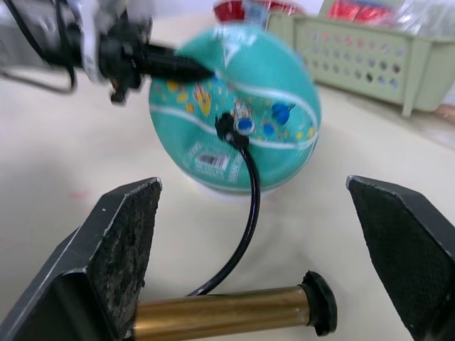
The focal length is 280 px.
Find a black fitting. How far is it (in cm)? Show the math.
Position in the image: (320, 295)
Edge pixels: (309, 305), (335, 299)
Apparent span = √((335 − 309)² + (305 − 299)²) = 27 px
Actual span ≈ 2.0 cm
Distance from the camera = focal length × actual span ÷ apparent span = 280 × 2.0 ÷ 27 = 20.7 cm
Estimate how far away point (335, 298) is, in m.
0.217
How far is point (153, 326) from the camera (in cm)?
19.7
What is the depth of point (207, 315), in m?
0.205
